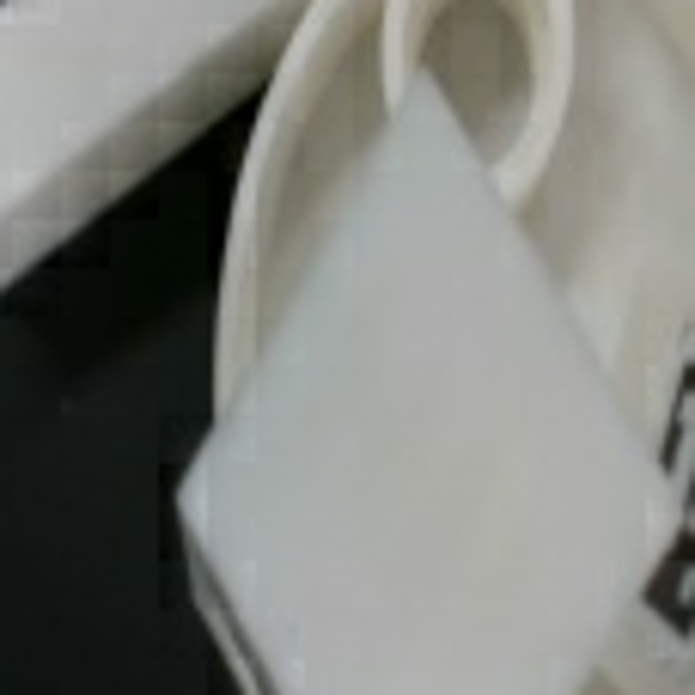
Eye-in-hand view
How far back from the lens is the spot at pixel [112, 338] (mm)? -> ~203 millimeters.
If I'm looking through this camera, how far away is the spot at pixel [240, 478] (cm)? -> ~10 centimeters.
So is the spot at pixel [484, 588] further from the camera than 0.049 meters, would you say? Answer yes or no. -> Yes.
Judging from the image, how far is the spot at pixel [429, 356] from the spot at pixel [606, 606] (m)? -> ~0.02 meters.
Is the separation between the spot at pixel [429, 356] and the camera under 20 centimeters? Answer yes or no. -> Yes.
